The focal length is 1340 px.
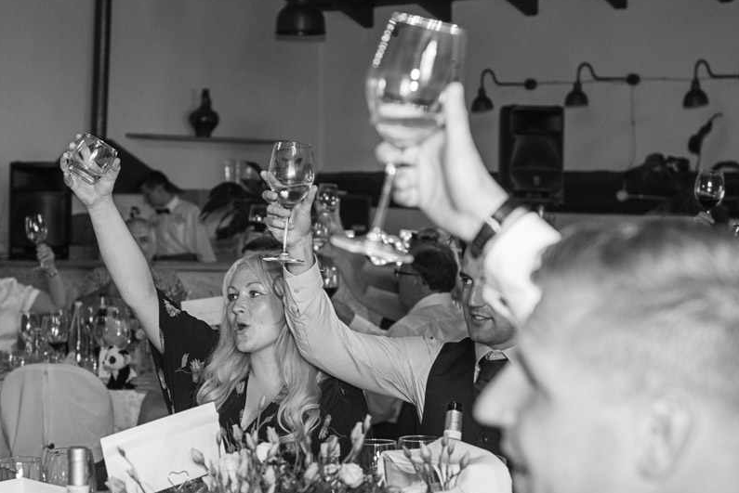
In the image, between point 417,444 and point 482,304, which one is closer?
point 417,444

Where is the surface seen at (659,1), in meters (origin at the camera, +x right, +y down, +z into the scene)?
(2.38, -2.01, 11.14)

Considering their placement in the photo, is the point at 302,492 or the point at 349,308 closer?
the point at 302,492

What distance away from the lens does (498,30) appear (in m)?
12.0

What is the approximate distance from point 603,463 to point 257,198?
31.7 ft

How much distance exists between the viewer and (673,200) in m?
9.98

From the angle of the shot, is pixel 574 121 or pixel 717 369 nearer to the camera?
pixel 717 369

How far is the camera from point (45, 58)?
35.4ft

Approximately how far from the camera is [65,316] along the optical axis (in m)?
5.94

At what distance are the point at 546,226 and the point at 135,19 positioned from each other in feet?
34.0

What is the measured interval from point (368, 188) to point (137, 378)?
270 inches

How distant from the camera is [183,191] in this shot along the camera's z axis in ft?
38.2

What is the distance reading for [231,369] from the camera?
11.2 feet

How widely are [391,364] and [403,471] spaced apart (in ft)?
3.48

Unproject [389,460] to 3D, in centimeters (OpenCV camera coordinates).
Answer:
(3, 36, 225)

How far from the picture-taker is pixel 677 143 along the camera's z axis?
10.9 meters

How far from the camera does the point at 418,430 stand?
3739 millimetres

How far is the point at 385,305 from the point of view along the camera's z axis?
304 inches

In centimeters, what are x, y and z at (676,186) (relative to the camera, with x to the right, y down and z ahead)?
(228, -45, 1007)

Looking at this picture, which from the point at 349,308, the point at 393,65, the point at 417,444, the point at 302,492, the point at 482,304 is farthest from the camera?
the point at 349,308

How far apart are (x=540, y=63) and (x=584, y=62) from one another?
455mm

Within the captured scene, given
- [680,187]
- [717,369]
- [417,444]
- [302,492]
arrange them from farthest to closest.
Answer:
[680,187] > [417,444] > [302,492] > [717,369]

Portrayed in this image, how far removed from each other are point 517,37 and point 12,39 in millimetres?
4319
